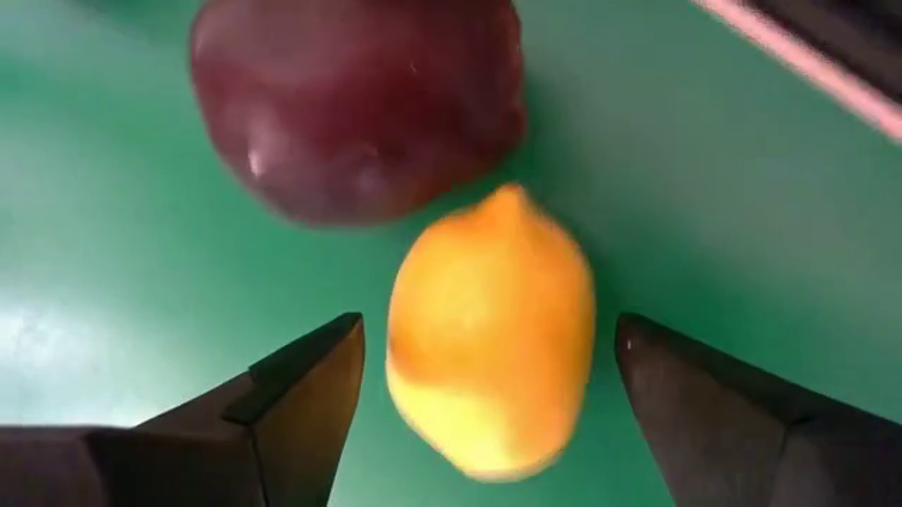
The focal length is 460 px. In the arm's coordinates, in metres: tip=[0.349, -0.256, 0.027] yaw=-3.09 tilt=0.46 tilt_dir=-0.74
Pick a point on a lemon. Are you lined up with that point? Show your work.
Lemon: at (491, 331)
Spot straight below the gripper: (496, 337)
Offset right in the image ≈ 0.005 m
Offset up in the image ≈ 0.006 m
Image right, in the arm's axes = (cos(yaw), sin(yaw)) = (cos(-3.09), sin(-3.09)) = (-0.999, -0.052)
Image up, in the arm's axes = (-sin(yaw), cos(yaw)) = (0.052, -0.999)
Move = offset right × image right + offset up × image up = 0.005 × (-0.999, -0.052) + 0.006 × (0.052, -0.999) = (-0.005, -0.006) m
Goal = tip + move = (0.349, -0.256) + (-0.005, -0.006) = (0.344, -0.262) m
Distance to move = √((-0.005)² + (-0.006)²) = 0.008 m
Lined up (within 0.02 m)? 0.008 < 0.02, so yes
